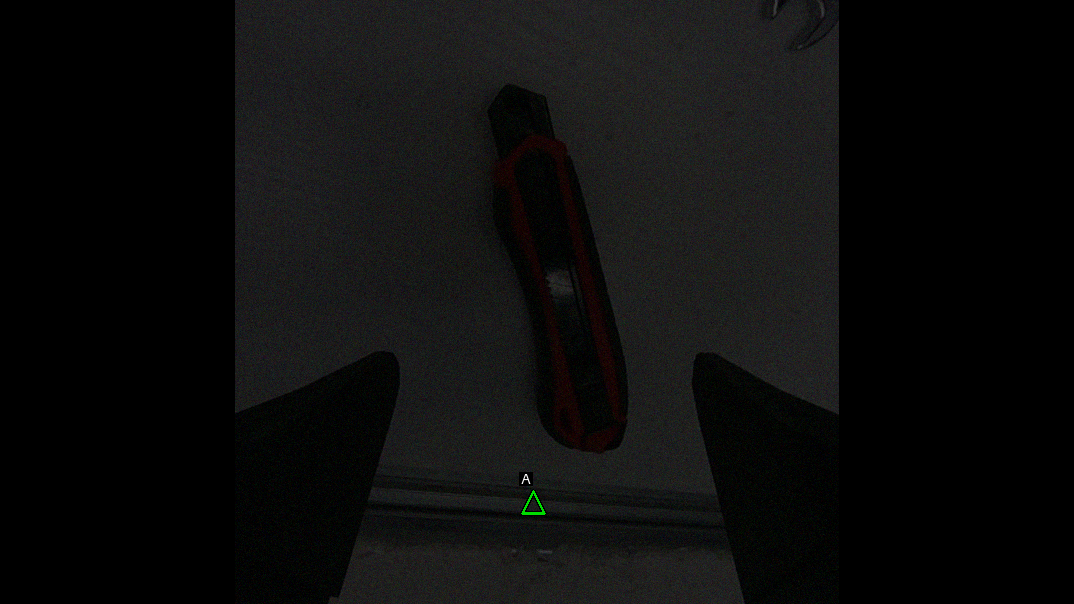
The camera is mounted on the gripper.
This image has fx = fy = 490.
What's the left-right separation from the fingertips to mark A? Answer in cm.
0.9 cm left.

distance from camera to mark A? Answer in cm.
The camera is 24.9 cm from mark A.

